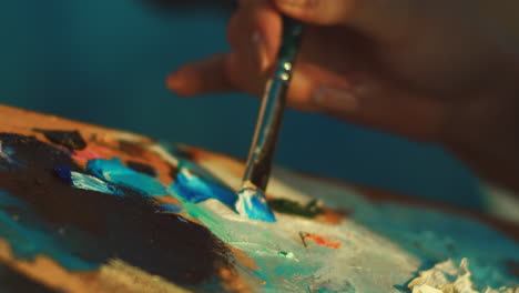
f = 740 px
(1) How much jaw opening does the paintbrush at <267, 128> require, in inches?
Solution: 0.4 in
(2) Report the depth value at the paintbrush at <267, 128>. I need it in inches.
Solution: 11.6 in
